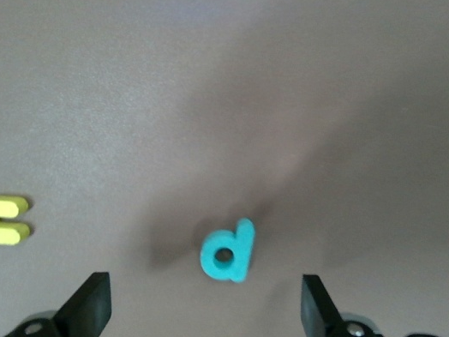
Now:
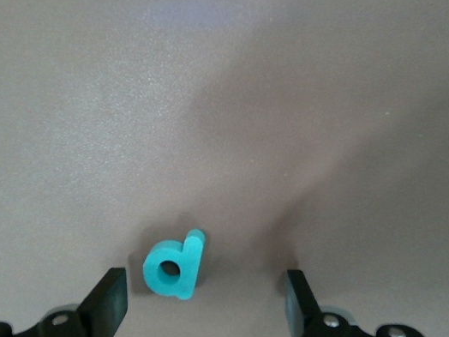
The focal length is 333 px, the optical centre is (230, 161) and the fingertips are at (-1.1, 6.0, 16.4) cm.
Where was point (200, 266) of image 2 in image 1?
[252, 251]
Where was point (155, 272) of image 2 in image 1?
[211, 259]
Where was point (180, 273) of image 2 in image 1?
[234, 258]
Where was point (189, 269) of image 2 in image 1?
[242, 254]
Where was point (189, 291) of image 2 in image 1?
[243, 273]
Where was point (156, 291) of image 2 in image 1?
[212, 275]
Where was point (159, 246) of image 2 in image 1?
[214, 235]
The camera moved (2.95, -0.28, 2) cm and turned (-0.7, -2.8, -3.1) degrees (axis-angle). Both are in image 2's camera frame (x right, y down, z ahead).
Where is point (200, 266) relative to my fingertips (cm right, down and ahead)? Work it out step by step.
Match in image 1: (252, 251)
Lens distortion: small
With the camera's turn undone = (252, 251) rotated by (0.7, 2.8, 3.1) degrees = (263, 249)
Disparity in x = 263 − 200 = 63 px
Pixels from centre = 263 − 230 = 33 px
Depth = (focal length × move right − pixels from centre × move ahead) ÷ disparity = (333 × 2.95 − 33 × 2) ÷ 63 = (982.35 − 66) ÷ 63 = 916.35 ÷ 63 = 14.5 cm
Right of the camera = (x − centre x) × depth ÷ focal length = (200 − 230) × 14.5 ÷ 333 = -1.3 cm
Down from the camera = (y − centre y) × depth ÷ focal length = (266 − 161) × 14.5 ÷ 333 = 4.6 cm
From the fingertips = (right, down, depth) − fingertips = (-1.3, 4.6, 14.5) − (-1.1, 6.0, 16.4) = (-0.2, -1.4, -1.9) cm
Between the fingers? maybe
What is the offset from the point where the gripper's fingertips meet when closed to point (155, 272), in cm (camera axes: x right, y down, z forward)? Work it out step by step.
Match in image 1: (211, 259)
Lens distortion: small
With the camera's turn undone = (211, 259) rotated by (0.7, 2.8, 3.1) degrees = (222, 254)
Disparity in x = 222 − 155 = 67 px
Pixels from centre = 222 − 230 = -8 px
Depth = (focal length × move right − pixels from centre × move ahead) ÷ disparity = (333 × 2.95 − (-8) × 2) ÷ 67 = (982.35 − (-16)) ÷ 67 = 998.35 ÷ 67 = 14.9 cm
Right of the camera = (x − centre x) × depth ÷ focal length = (155 − 230) × 14.9 ÷ 333 = -3.4 cm
Down from the camera = (y − centre y) × depth ÷ focal length = (272 − 161) × 14.9 ÷ 333 = 5.0 cm
From the fingertips = (right, down, depth) − fingertips = (-3.4, 5.0, 14.9) − (-1.1, 6.0, 16.4) = (-2.3, -1.0, -1.5) cm
Between the fingers? maybe
